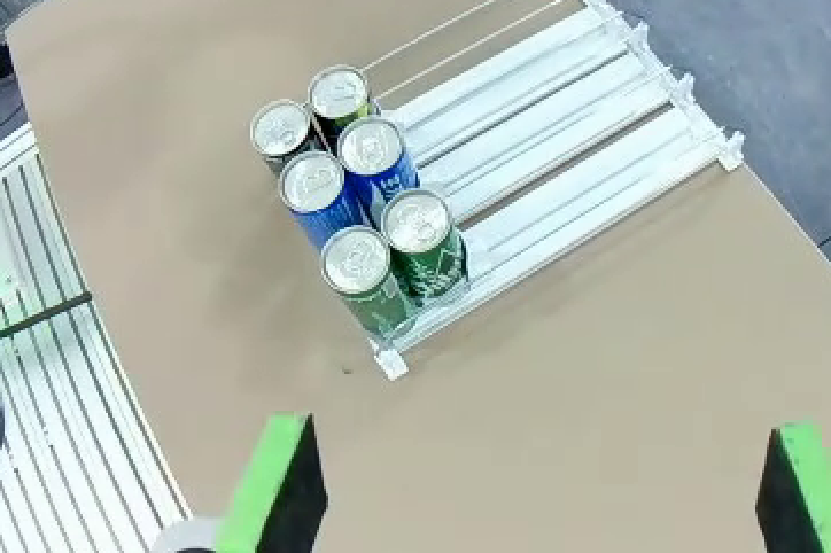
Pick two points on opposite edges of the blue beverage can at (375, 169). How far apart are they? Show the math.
Real size ≈ 5.1 cm
Edge pixels: (348, 180), (410, 156)
Apparent size = √((410 − 348)² + (180 − 156)²) = 66 px
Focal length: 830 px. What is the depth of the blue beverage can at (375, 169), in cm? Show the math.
Distance = focal length × real size ÷ apparent size = 830 × 5.1 ÷ 66 = 64.1 cm
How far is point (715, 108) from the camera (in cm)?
182.9
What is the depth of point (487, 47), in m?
0.827
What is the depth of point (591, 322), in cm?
70.6
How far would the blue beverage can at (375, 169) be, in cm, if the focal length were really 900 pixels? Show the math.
Distance = focal length × real size ÷ apparent size = 900 × 5.1 ÷ 66 = 69.5 cm
